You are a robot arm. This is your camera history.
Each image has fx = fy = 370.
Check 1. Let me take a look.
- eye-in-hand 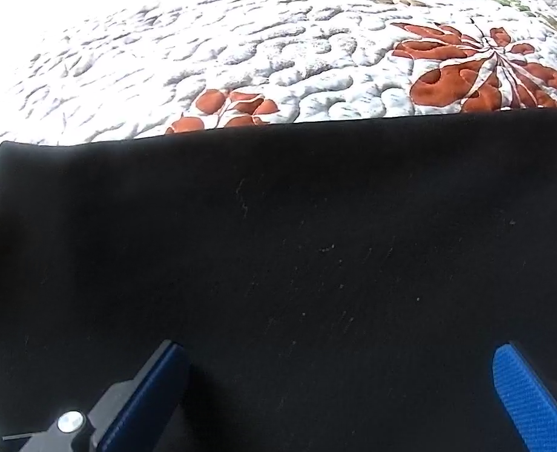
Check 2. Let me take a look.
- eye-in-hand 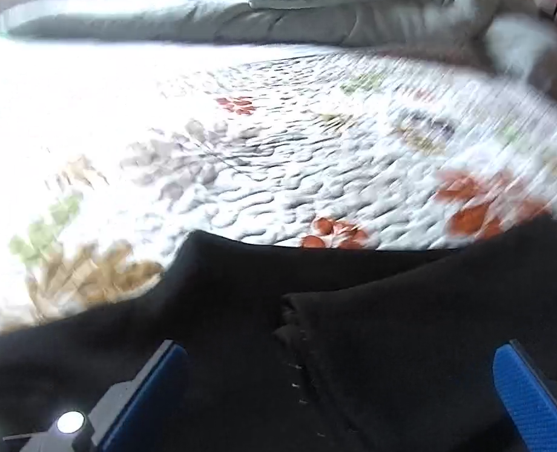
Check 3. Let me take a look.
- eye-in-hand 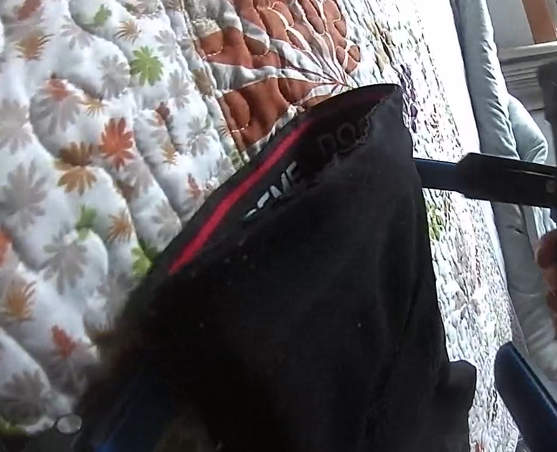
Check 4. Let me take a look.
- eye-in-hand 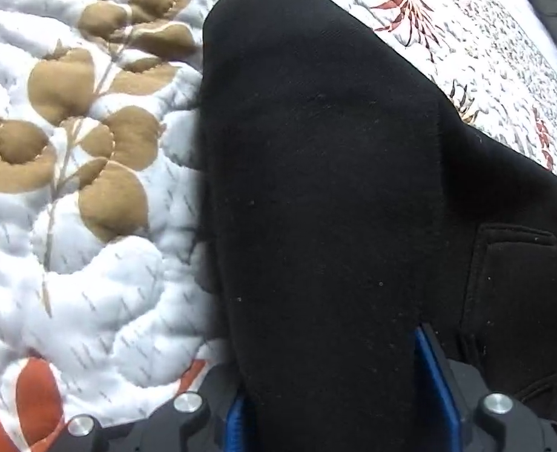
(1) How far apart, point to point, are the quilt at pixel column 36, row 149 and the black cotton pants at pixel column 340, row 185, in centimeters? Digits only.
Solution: 9.1
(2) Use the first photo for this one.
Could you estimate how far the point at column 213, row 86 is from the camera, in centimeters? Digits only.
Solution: 19.9
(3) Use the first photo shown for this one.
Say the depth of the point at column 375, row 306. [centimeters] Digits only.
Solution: 12.0
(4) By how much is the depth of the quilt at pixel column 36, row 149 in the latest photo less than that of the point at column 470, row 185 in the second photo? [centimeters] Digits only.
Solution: 26.8
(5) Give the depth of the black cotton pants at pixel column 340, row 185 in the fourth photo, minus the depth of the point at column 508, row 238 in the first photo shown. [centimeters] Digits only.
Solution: -3.5
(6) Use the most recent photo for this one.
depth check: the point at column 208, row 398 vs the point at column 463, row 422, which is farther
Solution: point at column 208, row 398
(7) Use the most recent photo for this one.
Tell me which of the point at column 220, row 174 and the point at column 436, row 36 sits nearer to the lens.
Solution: point at column 220, row 174
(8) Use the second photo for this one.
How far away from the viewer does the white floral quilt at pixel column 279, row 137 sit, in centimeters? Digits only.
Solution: 41.5
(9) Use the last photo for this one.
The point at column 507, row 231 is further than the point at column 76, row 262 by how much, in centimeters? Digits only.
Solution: 7.3
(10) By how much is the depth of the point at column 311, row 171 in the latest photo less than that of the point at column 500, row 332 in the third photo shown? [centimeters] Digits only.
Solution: 62.2
